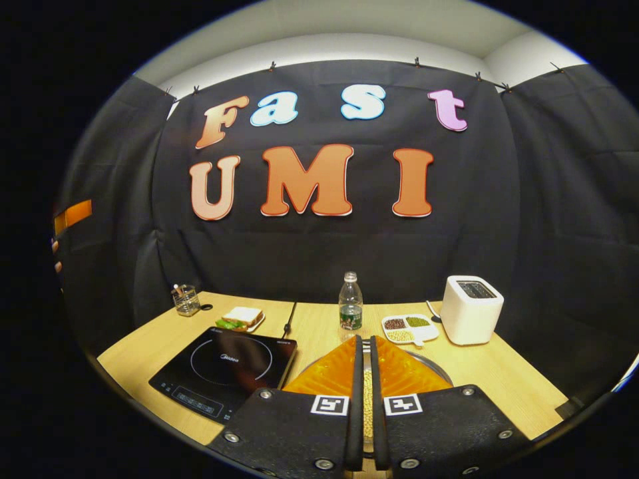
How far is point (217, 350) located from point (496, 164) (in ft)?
4.109

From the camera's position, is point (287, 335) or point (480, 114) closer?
point (287, 335)

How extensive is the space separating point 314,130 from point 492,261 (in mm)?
983

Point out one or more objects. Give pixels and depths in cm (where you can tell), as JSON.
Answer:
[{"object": "pot", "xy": [432, 366]}, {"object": "wooden table", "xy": [508, 382]}, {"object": "induction cooktop", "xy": [225, 369], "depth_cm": 32.2}]

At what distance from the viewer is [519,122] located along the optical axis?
537 millimetres

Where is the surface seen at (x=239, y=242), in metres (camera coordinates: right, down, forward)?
(-0.328, 0.012, 0.836)

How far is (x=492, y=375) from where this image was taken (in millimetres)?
250

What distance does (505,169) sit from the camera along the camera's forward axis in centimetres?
65.2

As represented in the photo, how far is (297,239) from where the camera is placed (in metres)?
0.811

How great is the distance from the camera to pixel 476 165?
69.2 cm

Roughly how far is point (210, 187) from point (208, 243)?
26.9 cm

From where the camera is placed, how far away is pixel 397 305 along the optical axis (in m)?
0.707

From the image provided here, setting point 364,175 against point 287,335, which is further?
point 364,175

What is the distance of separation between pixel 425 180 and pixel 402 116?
335mm

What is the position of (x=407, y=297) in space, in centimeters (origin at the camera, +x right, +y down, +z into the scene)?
(35.8, 27.4, 80.2)

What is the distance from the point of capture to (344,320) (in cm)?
48.2

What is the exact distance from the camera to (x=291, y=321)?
638mm
